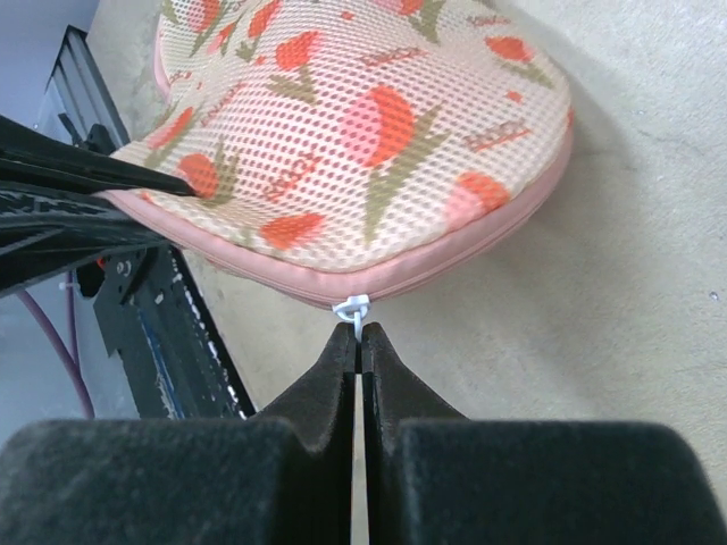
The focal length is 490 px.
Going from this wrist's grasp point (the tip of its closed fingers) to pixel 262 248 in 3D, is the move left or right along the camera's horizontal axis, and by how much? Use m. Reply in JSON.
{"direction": "left", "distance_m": 0.027}

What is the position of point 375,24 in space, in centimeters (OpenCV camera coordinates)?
(0.4, -8.9, 17.7)

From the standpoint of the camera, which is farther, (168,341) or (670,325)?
(168,341)

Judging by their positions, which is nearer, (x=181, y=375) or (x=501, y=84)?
(x=501, y=84)

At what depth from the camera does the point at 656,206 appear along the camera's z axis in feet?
0.568

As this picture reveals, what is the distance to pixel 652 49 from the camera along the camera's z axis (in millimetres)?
179

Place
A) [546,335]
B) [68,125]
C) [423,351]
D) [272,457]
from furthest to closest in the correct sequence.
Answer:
[68,125], [423,351], [546,335], [272,457]

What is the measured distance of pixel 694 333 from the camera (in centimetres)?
16.2

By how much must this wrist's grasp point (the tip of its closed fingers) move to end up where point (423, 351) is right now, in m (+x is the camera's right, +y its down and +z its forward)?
(0.029, 0.020, 0.083)

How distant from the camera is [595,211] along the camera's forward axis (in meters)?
0.186

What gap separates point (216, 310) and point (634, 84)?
0.923 feet

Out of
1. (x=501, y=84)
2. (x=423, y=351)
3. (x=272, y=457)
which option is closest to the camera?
(x=272, y=457)

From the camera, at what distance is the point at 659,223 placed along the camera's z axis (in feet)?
0.564

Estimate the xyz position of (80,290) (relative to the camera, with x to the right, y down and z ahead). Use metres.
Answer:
(-0.287, 0.018, 0.493)

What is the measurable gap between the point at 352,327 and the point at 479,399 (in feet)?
0.334

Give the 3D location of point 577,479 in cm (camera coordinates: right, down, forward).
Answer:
(1.4, 1.3, 3.1)

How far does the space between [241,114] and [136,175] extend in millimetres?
43

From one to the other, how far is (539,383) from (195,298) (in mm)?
262

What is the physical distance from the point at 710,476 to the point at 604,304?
6.4 centimetres

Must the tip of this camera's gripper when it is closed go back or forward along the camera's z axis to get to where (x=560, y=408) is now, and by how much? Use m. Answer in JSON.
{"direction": "forward", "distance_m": 0.039}

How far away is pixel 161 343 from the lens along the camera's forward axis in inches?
15.11

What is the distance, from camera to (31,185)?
0.129 m

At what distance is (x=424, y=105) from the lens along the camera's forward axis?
15.0cm

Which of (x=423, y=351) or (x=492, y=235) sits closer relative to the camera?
(x=492, y=235)

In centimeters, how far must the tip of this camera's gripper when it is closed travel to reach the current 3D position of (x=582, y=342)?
9.2

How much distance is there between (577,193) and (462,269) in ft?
0.189

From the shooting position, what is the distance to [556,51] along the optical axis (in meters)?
0.202
